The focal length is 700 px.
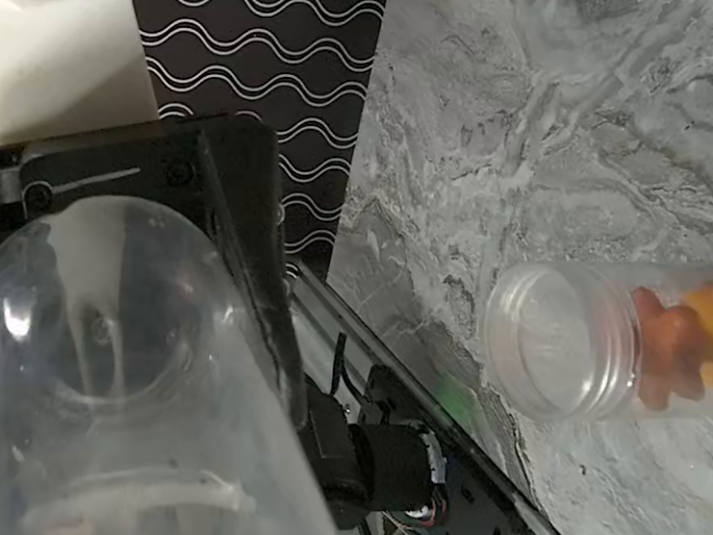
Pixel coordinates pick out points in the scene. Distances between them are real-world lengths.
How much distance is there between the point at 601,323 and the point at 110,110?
0.690 feet

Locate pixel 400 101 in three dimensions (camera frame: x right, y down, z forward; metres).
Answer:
(0.033, -0.145, 0.684)

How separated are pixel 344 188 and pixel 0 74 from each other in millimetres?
681

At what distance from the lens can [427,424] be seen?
61.6 cm

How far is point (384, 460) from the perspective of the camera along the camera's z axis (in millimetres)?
582

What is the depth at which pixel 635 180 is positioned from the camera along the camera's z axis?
465 millimetres

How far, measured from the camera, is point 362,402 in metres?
0.696

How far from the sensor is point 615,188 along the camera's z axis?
18.70 inches

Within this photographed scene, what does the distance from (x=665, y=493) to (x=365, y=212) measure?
0.366 meters

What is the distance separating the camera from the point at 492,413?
0.561 m

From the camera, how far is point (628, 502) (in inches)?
18.20

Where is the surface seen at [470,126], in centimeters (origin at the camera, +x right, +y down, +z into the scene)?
(8.1, -10.5, 59.3)

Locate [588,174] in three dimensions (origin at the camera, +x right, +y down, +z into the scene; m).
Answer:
(0.134, -0.056, 0.495)

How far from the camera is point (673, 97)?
17.53 inches

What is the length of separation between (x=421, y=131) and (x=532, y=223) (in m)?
0.157

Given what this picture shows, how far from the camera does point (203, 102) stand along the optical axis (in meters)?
0.732
